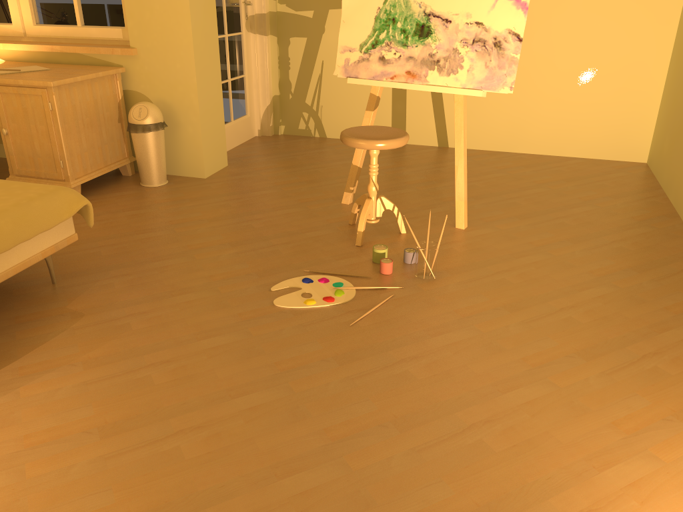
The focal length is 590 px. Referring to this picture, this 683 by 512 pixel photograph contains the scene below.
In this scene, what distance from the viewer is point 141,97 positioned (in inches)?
156

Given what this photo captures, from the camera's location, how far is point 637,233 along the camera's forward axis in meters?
3.24

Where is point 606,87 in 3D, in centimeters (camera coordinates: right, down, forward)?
(197, -126, 440)

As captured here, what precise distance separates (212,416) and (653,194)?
129 inches

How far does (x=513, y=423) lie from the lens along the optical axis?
1.82m

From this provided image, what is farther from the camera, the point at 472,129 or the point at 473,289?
the point at 472,129

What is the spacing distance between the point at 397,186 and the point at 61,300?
223 centimetres

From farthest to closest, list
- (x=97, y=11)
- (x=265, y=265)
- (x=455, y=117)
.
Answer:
(x=97, y=11), (x=455, y=117), (x=265, y=265)

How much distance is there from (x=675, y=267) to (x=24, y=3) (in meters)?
4.38

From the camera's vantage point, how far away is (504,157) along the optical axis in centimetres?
464

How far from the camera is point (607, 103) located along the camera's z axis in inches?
175

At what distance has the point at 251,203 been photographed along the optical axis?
363 centimetres

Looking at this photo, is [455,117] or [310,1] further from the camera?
[310,1]

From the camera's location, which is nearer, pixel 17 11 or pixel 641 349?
pixel 641 349

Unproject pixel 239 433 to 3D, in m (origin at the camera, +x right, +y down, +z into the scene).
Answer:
(-0.30, 0.53, 1.77)

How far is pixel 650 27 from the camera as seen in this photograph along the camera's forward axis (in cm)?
417

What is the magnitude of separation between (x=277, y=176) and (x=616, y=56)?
8.58 ft

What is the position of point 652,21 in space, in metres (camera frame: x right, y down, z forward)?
(2.18, -1.65, 4.15)

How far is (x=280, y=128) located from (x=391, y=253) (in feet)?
8.75

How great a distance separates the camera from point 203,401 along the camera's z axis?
1.91 metres

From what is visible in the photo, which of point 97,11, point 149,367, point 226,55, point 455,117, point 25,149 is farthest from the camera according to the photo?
point 226,55

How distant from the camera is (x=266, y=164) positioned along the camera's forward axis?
14.5 ft

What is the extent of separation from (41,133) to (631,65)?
4.01 m
